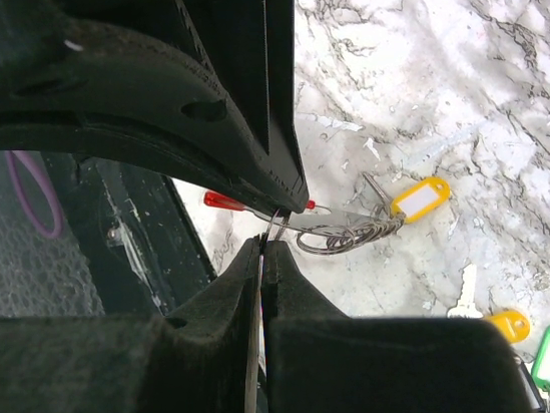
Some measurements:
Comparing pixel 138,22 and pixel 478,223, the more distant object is pixel 478,223.
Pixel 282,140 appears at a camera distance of 5.3 inches.
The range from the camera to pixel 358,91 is 12.5 inches.
